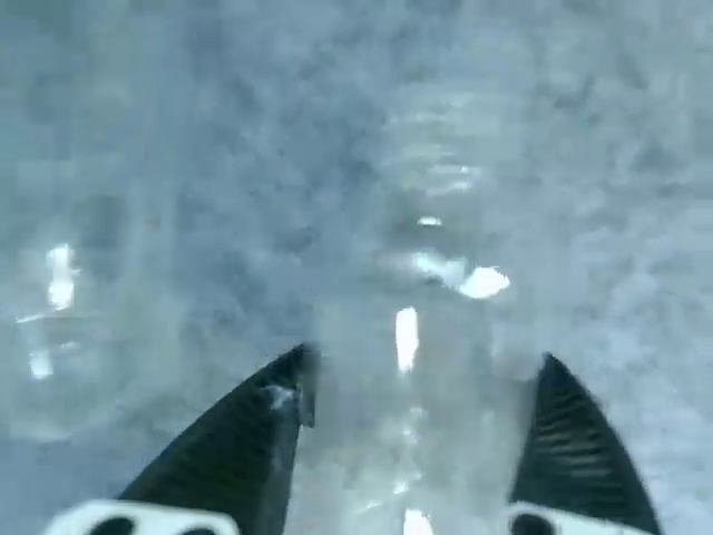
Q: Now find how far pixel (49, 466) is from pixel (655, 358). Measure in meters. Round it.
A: About 0.16 meters apart.
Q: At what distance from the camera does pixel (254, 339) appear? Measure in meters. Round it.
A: Maybe 0.12 meters.
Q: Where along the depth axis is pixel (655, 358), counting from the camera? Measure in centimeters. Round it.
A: Looks like 12 centimeters.
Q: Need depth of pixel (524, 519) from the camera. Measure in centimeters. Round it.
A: Roughly 8 centimeters.
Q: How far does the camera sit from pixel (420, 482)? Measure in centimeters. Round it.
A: I'd estimate 14 centimeters.
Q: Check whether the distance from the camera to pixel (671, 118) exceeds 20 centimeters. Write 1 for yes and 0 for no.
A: 0
